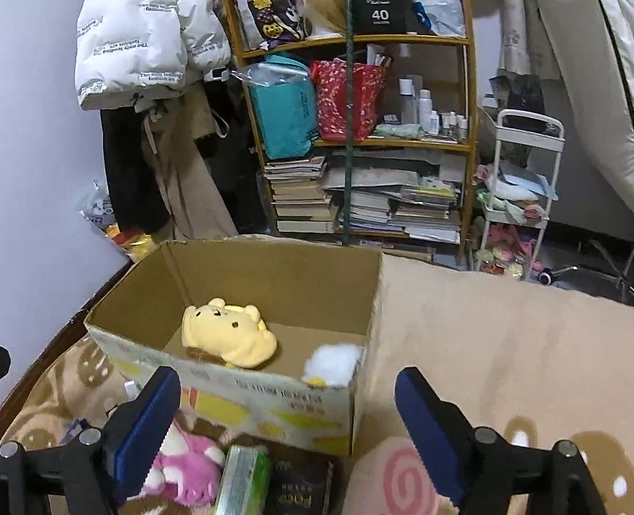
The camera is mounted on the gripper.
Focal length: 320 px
Q1. Looking at this photo, is the patterned beige blanket at column 521, row 356 farther from the camera than the wooden shelf at column 362, row 140? Yes or no?
A1. no

Q2. What's the depth of the spot at column 402, row 427 in this frame? (Unit: millimetres)
A2. 244

Q3. The spot at column 80, row 186 is less than 1500 millimeters from camera, true? Yes or no?
A3. yes

Q4. Distance of the spot at column 201, row 281 from the lens? (Unit: millimetres)
A4. 354

Q5. Does the spot at column 137, row 204 fall at a range of less than 400 millimeters from the camera? Yes or no?
A5. no

